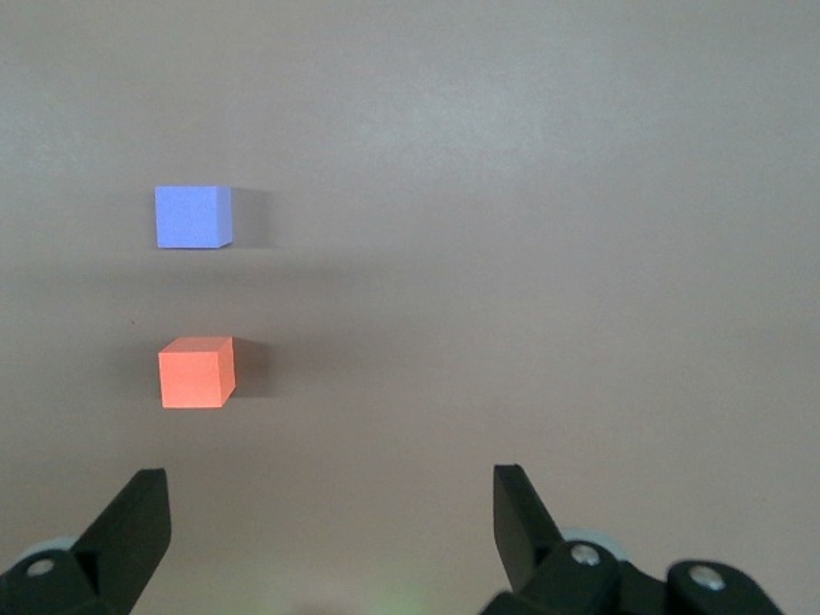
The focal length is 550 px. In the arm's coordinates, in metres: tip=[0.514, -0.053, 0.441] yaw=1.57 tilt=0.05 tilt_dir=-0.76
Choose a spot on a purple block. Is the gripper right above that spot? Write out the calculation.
Purple block: pixel (192, 215)
Going straight down, the gripper lands at: (367, 268)
Error right in the picture ≈ -0.167 m
Error up in the picture ≈ 0.063 m
Picture right, in the arm's axes = (cos(yaw), sin(yaw)) = (cos(1.57), sin(1.57)) = (0.001, 1.000)
Picture up, in the arm's axes = (-sin(yaw), cos(yaw)) = (-1.000, 0.001)
Move = error right * picture right + error up * picture up = -0.167 * (0.001, 1.000) + 0.063 * (-1.000, 0.001) = (-0.063, -0.167) m
New position = tip + move = (0.514, -0.053) + (-0.063, -0.167) = (0.451, -0.220) m
Length of the move = sqrt((-0.063)^2 + (-0.167)^2) = 0.178 m
Lined up (within 0.02 m)? 0.178 >= 0.02, so no
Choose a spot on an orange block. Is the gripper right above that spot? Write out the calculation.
Orange block: pixel (195, 370)
Going straight down, the gripper lands at: (367, 268)
Error right in the picture ≈ -0.176 m
Error up in the picture ≈ -0.094 m
Picture right, in the arm's axes = (cos(yaw), sin(yaw)) = (cos(1.57), sin(1.57)) = (0.001, 1.000)
Picture up, in the arm's axes = (-sin(yaw), cos(yaw)) = (-1.000, 0.001)
Move = error right * picture right + error up * picture up = -0.176 * (0.001, 1.000) + (-0.094) * (-1.000, 0.001) = (0.094, -0.176) m
New position = tip + move = (0.514, -0.053) + (0.094, -0.176) = (0.608, -0.229) m
Length of the move = sqrt(0.094^2 + (-0.176)^2) = 0.200 m
Lined up (within 0.02 m)? 0.200 >= 0.02, so no
